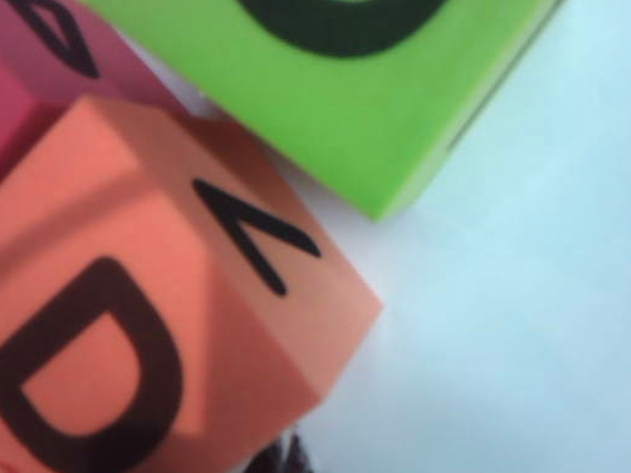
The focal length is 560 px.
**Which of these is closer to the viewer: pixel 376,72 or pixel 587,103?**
Pixel 376,72.

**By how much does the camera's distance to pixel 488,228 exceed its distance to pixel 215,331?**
Roughly 40 mm.

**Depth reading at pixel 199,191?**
Roughly 80 mm.

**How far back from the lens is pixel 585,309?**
Roughly 109 mm.

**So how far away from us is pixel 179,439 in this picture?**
Roughly 75 mm.

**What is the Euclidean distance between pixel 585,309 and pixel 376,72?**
Roughly 72 mm.

